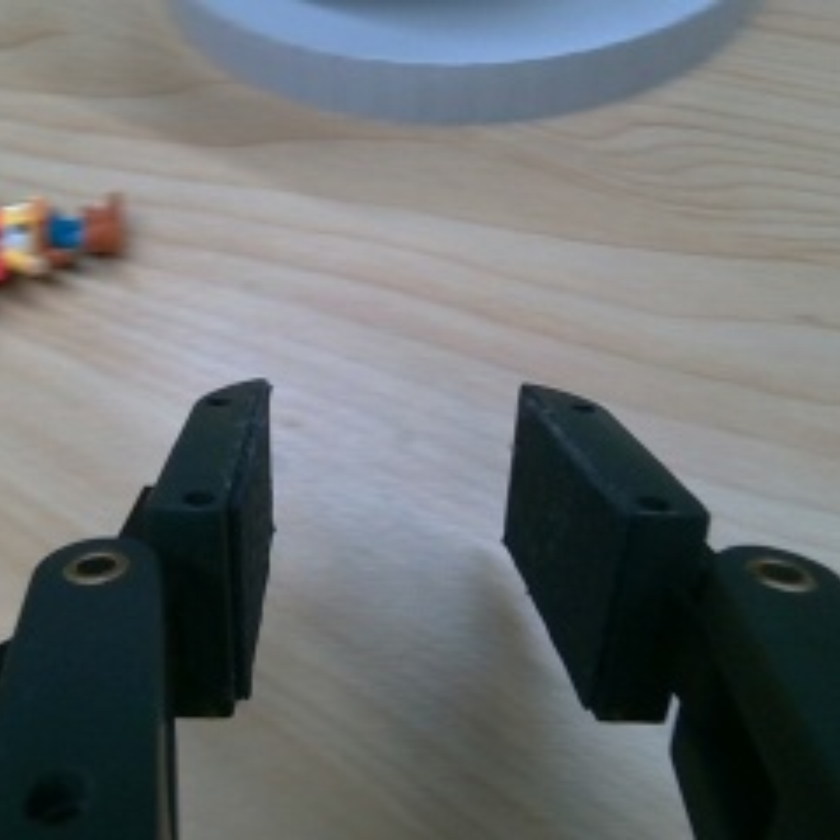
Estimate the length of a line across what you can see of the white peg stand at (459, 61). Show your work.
Real size ≈ 11.6 cm
Edges: (215, 61), (701, 61)
Apparent size = 701 - 215 = 486 px
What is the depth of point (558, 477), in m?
0.084
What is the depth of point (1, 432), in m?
0.138
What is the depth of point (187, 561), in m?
0.071
